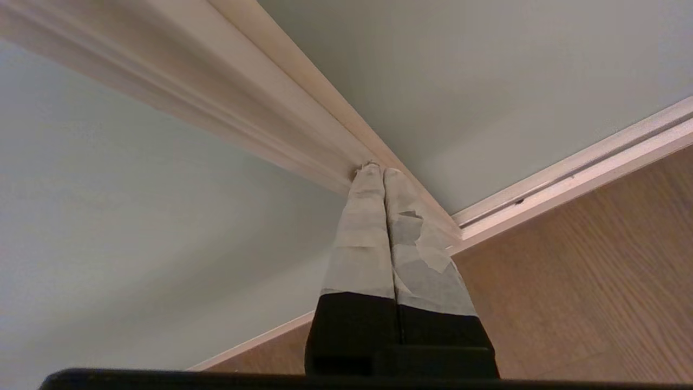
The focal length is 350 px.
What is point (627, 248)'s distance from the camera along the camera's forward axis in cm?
57.1

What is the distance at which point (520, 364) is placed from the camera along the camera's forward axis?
23.00 inches

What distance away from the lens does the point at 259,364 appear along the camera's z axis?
73.5 cm

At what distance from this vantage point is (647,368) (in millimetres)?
529

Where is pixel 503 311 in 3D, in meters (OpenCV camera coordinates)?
(0.273, 0.200, 0.611)

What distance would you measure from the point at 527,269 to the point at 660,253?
200 millimetres

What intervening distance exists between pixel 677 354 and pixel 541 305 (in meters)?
0.187

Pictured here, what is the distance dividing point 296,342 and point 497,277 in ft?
1.378

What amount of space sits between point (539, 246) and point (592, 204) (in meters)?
0.117

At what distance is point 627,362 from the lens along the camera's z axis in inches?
21.16

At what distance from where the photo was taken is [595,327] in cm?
56.1

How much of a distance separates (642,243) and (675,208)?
0.253 ft

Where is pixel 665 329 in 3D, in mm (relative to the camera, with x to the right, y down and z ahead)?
(490, 203, 532)

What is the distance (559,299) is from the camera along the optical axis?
1.924ft

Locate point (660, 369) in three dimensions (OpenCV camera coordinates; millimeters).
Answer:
(474, 260, 523)

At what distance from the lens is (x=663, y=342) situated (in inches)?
20.82

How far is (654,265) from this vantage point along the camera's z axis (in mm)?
554

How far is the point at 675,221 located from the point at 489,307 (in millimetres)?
326
